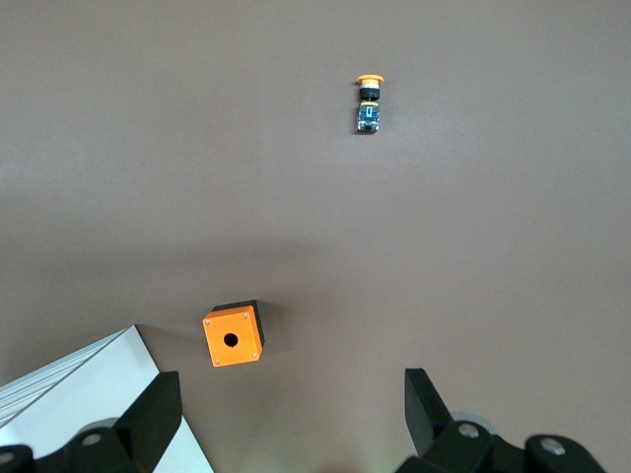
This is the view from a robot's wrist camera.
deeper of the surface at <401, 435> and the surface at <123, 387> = surface at <401, 435>
